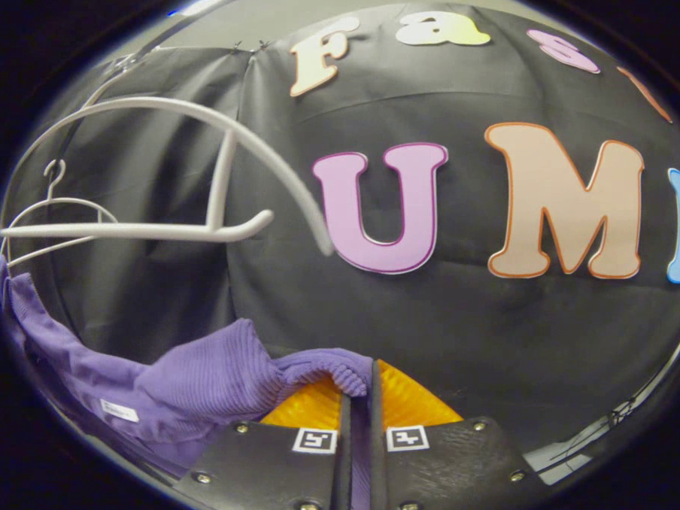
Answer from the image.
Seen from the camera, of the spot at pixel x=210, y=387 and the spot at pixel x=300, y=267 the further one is the spot at pixel x=300, y=267.
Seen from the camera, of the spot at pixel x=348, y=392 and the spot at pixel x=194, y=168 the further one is the spot at pixel x=194, y=168.
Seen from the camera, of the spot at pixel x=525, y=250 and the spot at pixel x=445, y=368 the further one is the spot at pixel x=445, y=368.
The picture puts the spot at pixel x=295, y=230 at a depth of 58 centimetres.
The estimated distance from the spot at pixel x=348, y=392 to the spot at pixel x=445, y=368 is 44 centimetres.
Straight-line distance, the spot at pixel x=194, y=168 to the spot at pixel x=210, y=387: 69 centimetres.
